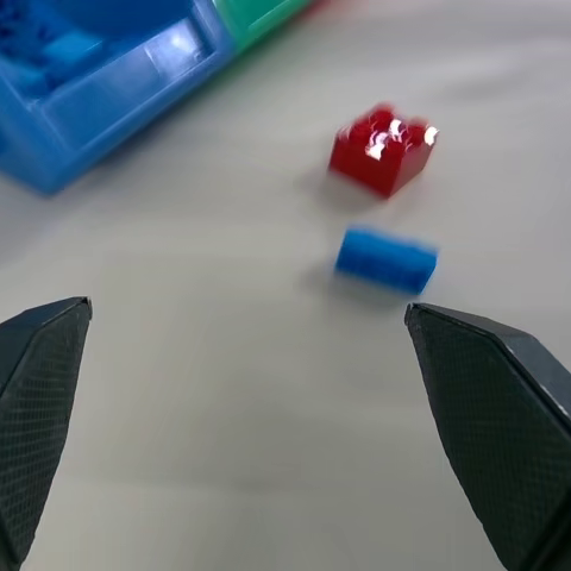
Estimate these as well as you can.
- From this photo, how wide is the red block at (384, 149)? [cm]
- About 3.9 cm, judging by the image.
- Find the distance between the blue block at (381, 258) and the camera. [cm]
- Approximately 16.0 cm.
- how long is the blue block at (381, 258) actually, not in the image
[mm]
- 31 mm or so.
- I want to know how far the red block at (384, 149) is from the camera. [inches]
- The camera is 7.6 in from the red block at (384, 149).
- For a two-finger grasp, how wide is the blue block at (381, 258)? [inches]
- About 0.6 in, judging by the image.
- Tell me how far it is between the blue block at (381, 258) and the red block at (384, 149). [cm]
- 6.0 cm
